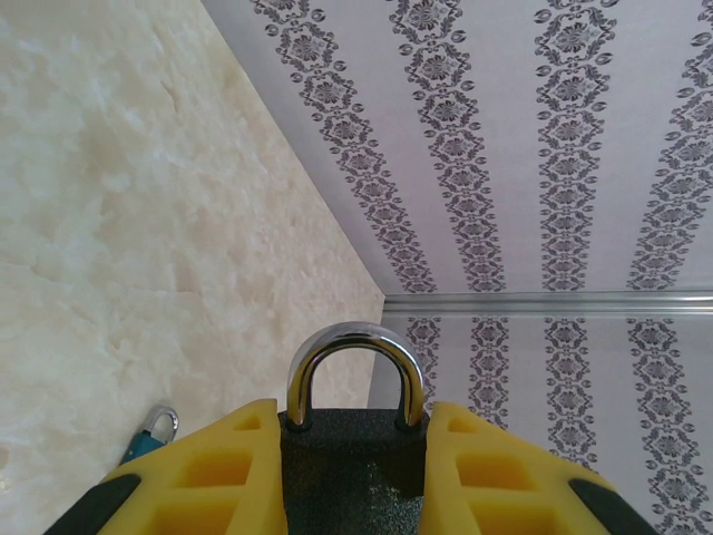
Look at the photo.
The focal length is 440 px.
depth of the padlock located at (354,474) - 85 millimeters
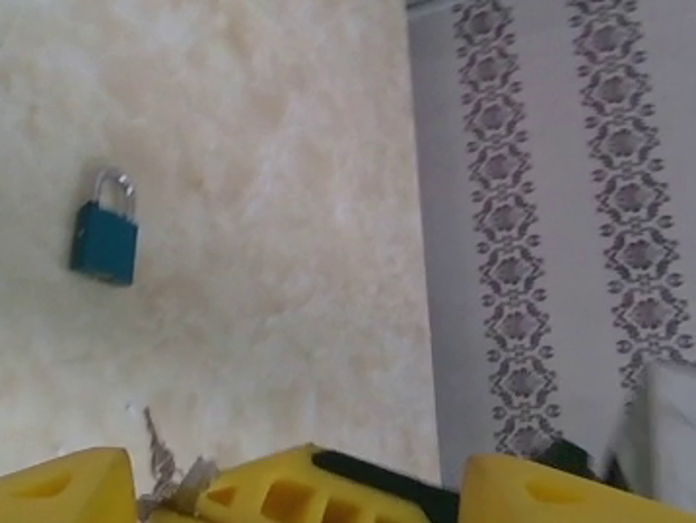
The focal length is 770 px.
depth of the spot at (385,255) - 735 millimeters
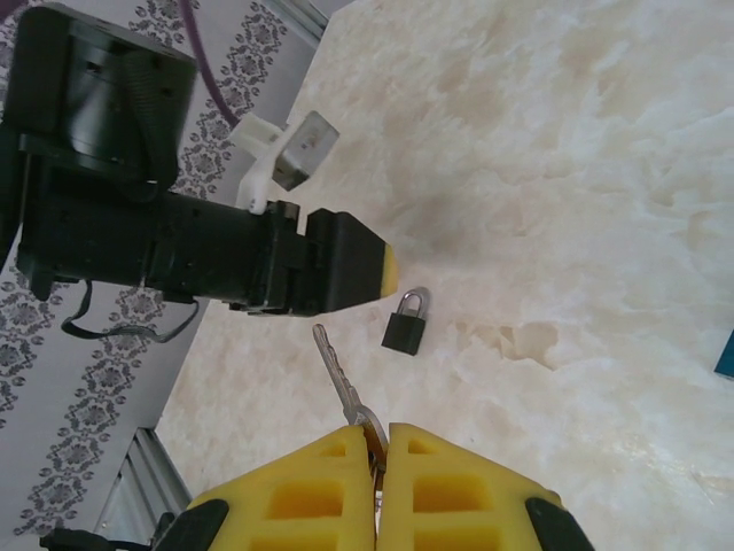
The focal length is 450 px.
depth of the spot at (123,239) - 220 millimeters
